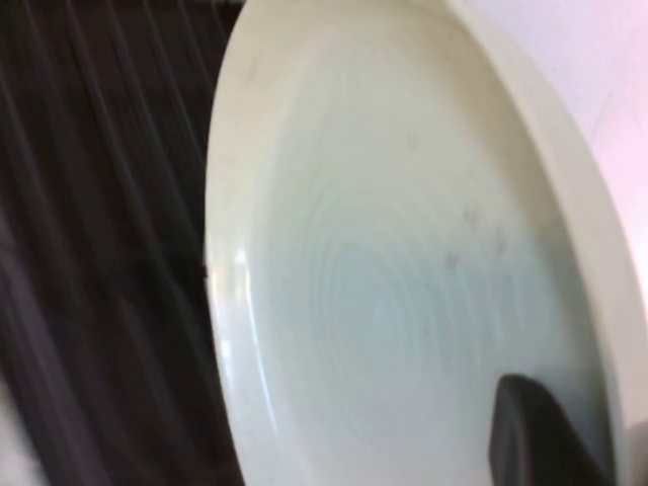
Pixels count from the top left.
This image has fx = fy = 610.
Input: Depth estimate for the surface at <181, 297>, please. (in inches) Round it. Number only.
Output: 17
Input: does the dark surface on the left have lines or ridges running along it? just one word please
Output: yes
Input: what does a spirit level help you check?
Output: whether a surface is level or plumb
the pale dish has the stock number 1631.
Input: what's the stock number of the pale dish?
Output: the pale dish's stock number is 1631.
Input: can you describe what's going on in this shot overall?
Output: a pale, round dish fills most of the view, seen close up and at an angle, with a few faint marks on its surface. there's a dark, ridged surface to the left and a bright, pale area to the right. a dark gripper finger pokes in at the lower right.
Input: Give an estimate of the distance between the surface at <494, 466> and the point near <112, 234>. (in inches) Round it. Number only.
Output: 13
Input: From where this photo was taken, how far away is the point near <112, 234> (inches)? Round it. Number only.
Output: 16
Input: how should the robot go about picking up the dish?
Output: grip it gently by the rim and keep it steady so it doesn't slip or chip.
